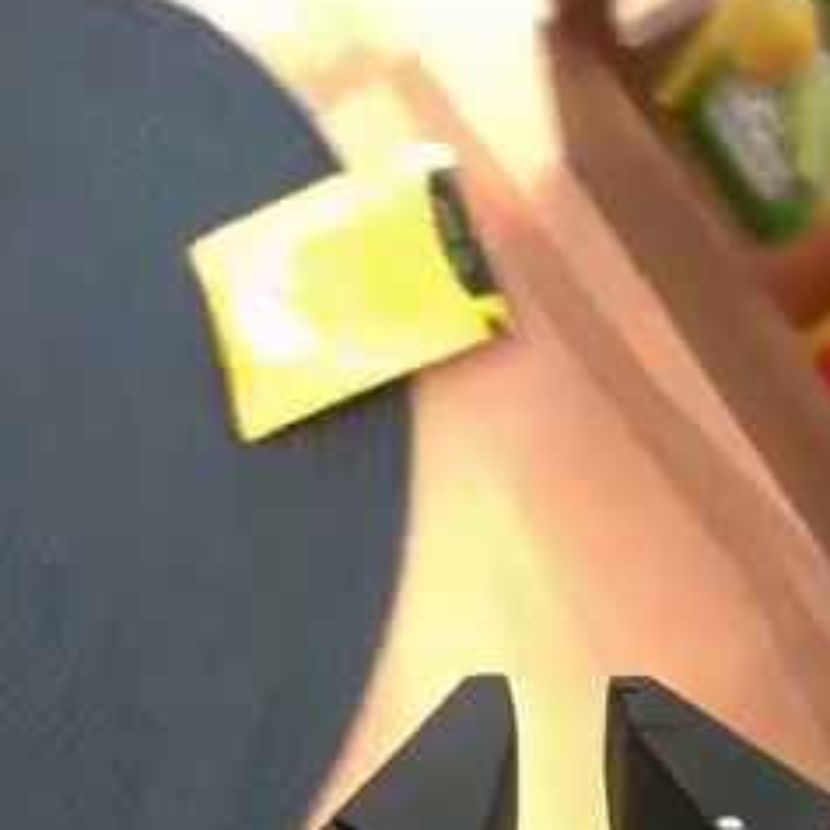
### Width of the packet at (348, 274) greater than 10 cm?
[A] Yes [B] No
B

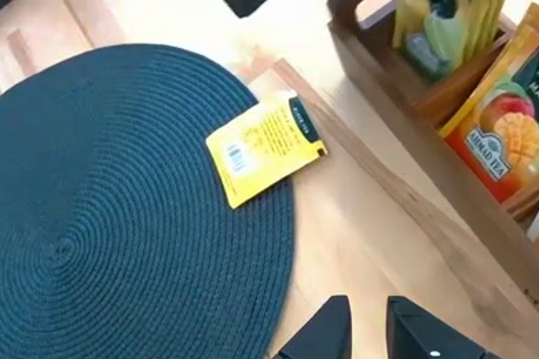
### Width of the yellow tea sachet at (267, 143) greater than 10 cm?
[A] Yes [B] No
B

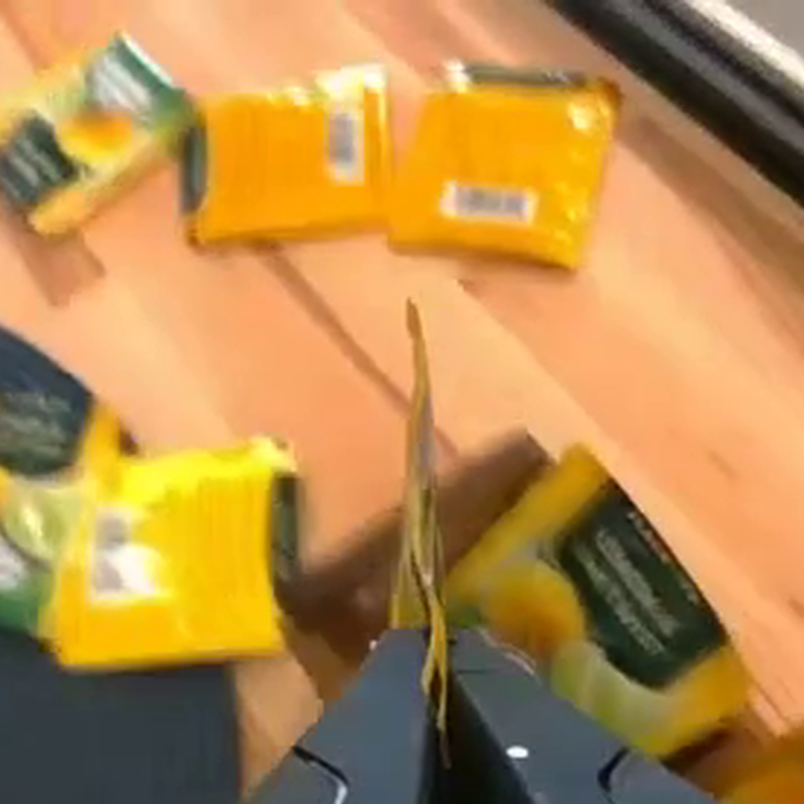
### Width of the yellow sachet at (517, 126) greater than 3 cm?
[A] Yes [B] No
A

